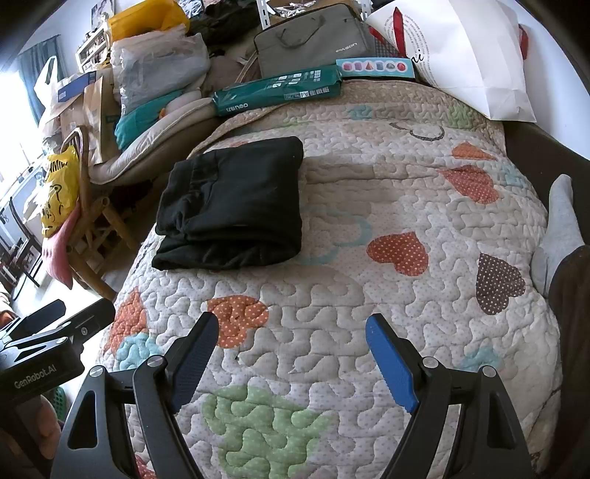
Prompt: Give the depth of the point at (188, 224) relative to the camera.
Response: 0.206 meters

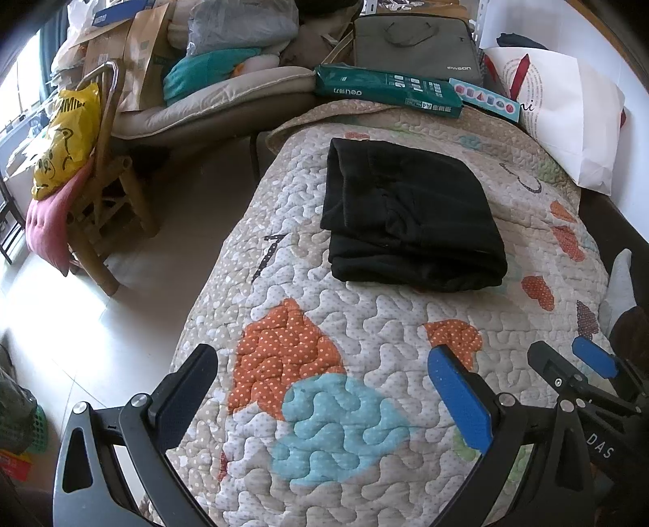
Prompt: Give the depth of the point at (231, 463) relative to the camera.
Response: 0.128 meters

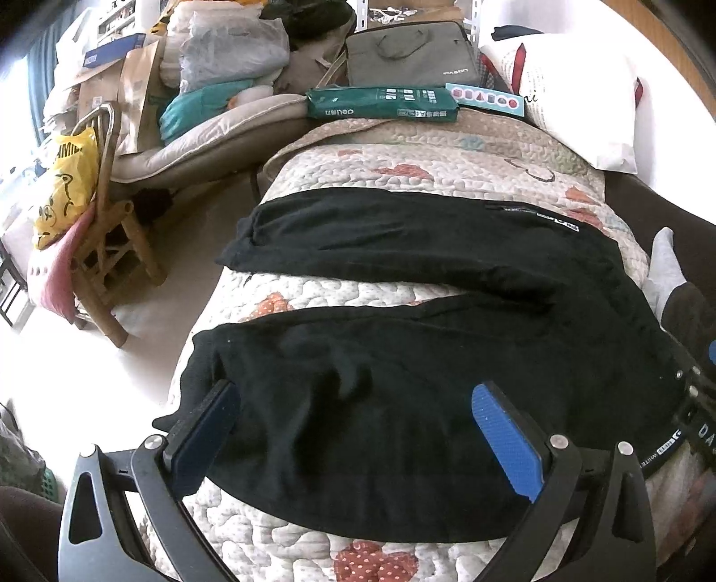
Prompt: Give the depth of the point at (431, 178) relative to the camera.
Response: 0.375 meters

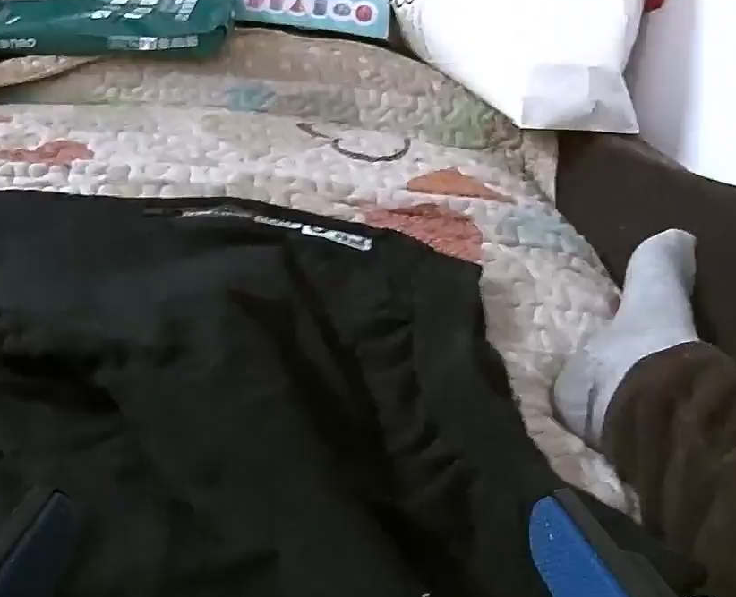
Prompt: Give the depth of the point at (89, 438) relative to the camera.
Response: 0.198 meters

